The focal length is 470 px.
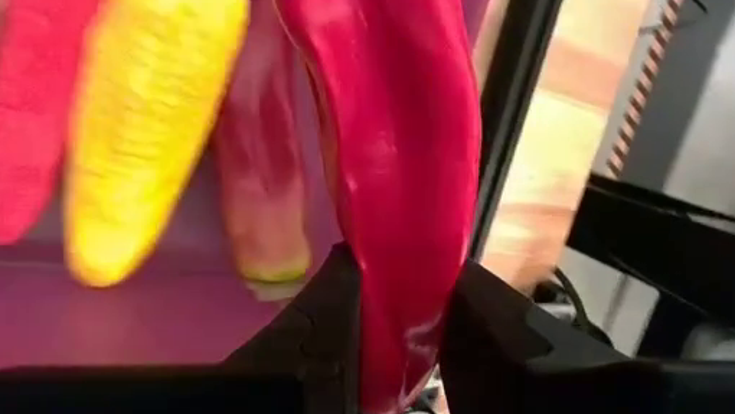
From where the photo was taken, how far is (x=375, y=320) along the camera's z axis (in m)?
0.093

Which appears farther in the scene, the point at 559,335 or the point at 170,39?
the point at 170,39

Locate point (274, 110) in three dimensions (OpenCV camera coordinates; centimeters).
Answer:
(-3.4, -3.5, 17.0)

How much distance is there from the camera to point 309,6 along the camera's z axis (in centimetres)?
8.1

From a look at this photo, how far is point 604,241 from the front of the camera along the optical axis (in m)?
0.504

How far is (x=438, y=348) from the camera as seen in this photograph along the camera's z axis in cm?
9.3

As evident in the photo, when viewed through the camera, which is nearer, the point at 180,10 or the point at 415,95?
the point at 415,95

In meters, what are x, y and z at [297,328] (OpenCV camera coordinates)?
(-0.010, 0.017, 0.068)

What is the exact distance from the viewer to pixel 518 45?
24.6 cm

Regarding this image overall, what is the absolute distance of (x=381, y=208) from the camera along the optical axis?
0.089 m

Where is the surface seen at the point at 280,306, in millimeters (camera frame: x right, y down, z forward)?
(-36, 41, 196)

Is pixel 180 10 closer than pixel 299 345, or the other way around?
pixel 299 345

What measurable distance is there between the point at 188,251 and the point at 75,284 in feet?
0.141

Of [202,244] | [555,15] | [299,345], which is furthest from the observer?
[555,15]

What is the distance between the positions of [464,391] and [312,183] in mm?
122

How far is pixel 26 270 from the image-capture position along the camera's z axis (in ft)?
0.570

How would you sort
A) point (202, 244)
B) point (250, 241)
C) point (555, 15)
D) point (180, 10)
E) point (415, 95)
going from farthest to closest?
1. point (555, 15)
2. point (202, 244)
3. point (250, 241)
4. point (180, 10)
5. point (415, 95)

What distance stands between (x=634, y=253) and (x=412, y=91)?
0.482 meters

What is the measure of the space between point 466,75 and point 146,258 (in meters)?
0.162

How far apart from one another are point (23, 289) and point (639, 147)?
1.595m

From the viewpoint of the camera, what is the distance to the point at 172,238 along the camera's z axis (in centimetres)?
19.6

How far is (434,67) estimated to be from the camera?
0.267ft

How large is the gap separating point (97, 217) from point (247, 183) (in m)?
0.051
